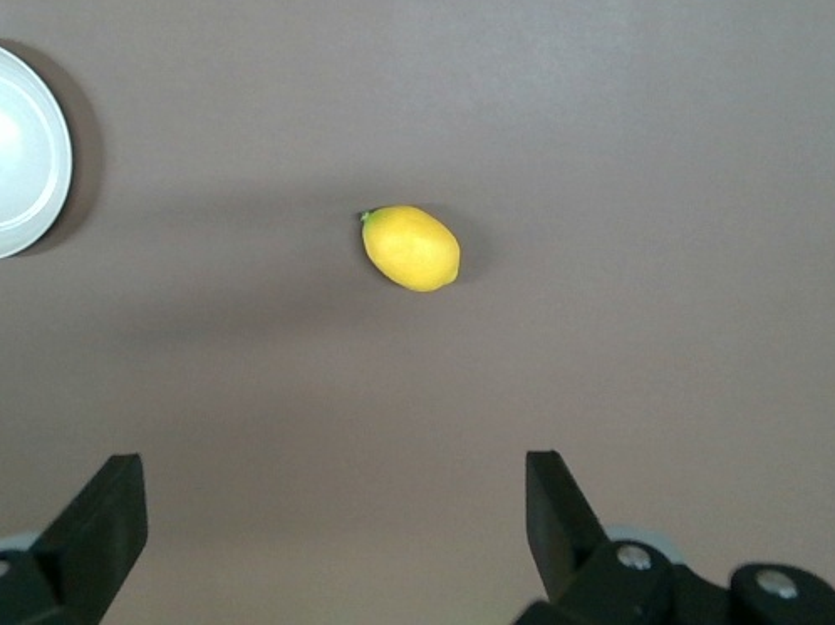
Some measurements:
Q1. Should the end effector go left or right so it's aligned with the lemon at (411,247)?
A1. Right.

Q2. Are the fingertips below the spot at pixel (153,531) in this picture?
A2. No.

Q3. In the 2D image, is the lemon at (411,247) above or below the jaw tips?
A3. Above.

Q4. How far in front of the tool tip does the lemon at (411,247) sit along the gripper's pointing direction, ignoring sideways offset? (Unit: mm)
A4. Approx. 364 millimeters.

